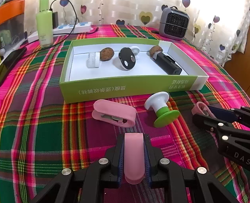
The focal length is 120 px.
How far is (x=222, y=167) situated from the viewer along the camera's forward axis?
0.104 meters

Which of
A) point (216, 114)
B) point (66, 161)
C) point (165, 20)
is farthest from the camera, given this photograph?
point (165, 20)

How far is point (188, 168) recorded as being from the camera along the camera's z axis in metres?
0.108

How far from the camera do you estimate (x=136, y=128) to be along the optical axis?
0.139 m

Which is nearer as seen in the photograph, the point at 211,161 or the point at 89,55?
the point at 211,161

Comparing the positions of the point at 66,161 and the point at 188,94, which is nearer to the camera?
the point at 66,161

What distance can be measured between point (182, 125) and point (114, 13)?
0.548 m

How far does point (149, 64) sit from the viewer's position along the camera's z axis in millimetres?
239

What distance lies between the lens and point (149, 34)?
1.372 ft

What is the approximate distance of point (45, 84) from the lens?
0.171m

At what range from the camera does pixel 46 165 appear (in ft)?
0.311

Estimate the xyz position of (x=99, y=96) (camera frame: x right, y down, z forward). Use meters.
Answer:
(-0.032, -0.006, 0.155)

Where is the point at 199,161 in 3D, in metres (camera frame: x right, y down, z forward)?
(0.089, 0.072, 0.113)

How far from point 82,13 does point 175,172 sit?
610 millimetres

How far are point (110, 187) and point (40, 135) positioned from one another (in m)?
0.106

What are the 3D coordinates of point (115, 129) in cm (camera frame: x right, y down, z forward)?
(-1.1, 3.2, 13.5)

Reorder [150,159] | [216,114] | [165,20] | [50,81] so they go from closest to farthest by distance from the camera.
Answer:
[150,159] → [216,114] → [50,81] → [165,20]

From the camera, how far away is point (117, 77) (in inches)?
5.47

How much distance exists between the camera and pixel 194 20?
0.476 m

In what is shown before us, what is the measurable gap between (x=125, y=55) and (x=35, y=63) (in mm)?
207

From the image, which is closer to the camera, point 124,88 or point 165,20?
point 124,88

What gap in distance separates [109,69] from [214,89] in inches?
9.14

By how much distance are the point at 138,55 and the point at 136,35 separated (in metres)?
0.165
